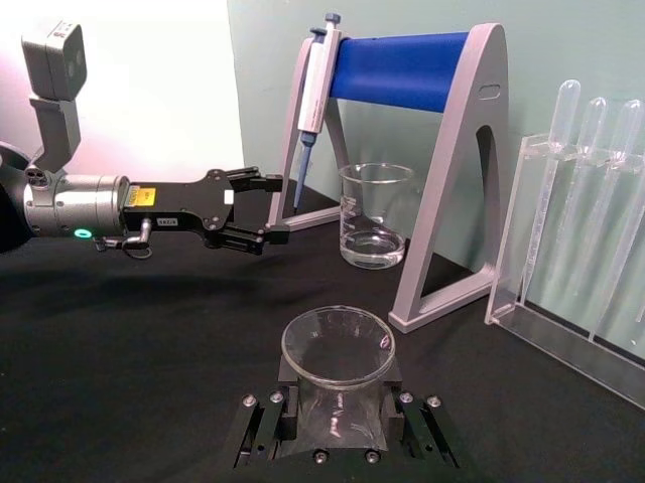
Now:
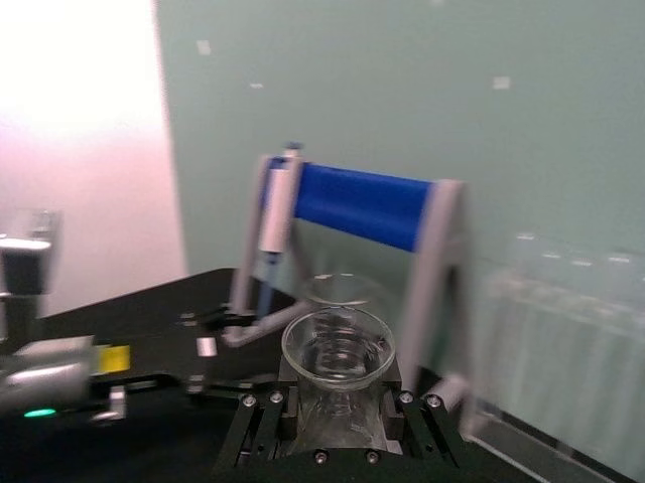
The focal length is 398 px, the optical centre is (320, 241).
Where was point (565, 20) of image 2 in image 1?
out of view
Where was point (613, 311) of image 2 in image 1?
out of view
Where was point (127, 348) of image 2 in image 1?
[154, 189]
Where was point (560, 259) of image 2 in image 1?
[608, 107]
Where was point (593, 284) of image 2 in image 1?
[644, 134]
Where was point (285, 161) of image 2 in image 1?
[323, 34]
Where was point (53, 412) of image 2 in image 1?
[94, 234]
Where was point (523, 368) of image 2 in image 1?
[561, 258]
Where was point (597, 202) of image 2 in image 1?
out of view
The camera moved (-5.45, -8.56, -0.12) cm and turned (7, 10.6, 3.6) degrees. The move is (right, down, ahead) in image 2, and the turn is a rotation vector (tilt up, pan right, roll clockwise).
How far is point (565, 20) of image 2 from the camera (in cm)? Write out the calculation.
Match in image 1: out of view, so can't triangulate
Estimated depth ≈ 33.7 cm
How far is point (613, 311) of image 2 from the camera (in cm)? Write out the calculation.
Match in image 1: out of view, so can't triangulate
Estimated depth ≈ 31.3 cm
